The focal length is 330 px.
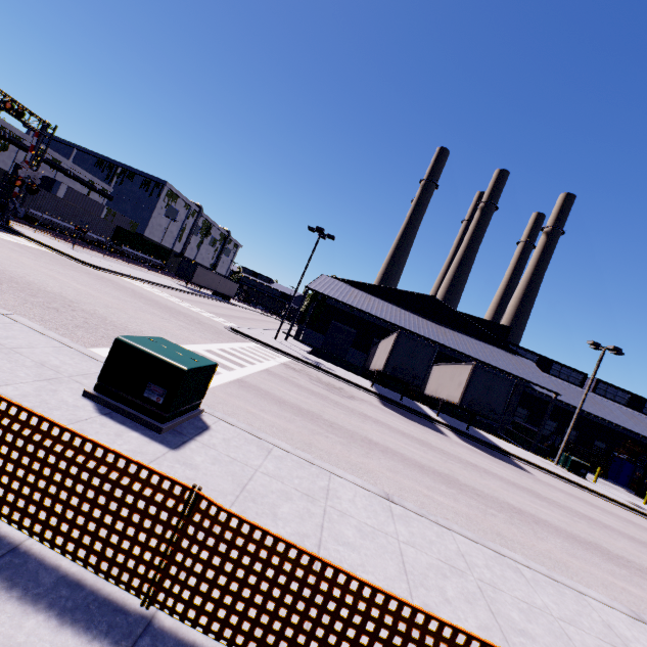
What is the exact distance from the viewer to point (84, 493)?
8.79ft

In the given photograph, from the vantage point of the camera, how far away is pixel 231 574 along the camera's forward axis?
255 cm

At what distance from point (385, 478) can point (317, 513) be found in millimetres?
3852

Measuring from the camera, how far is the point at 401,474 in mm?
9020

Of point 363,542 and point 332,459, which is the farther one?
point 332,459

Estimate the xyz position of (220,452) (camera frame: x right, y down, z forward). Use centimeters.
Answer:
(-173, 217, 549)

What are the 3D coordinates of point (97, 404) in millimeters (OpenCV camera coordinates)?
(-3673, 1319, 5316)

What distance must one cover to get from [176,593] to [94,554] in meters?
0.74

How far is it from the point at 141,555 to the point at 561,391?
44.0 metres

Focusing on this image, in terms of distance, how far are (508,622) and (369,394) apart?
17.2 m

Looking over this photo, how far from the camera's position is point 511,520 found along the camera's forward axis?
30.1 ft

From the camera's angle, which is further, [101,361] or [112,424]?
[101,361]

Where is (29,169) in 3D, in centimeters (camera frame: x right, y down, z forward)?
(-2262, -1184, 2511)

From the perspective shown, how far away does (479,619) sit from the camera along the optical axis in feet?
13.6

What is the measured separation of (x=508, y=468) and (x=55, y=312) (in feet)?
67.3

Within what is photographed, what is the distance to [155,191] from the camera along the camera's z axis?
201 ft

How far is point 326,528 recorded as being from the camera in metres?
4.66

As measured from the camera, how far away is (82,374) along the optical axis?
6.12m

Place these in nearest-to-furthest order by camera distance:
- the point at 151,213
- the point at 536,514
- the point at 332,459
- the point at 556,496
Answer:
the point at 332,459
the point at 536,514
the point at 556,496
the point at 151,213

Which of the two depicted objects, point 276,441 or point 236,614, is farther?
point 276,441

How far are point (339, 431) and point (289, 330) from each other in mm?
20580

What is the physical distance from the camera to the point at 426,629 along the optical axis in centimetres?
245

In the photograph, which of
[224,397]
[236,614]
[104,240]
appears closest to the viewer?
[236,614]
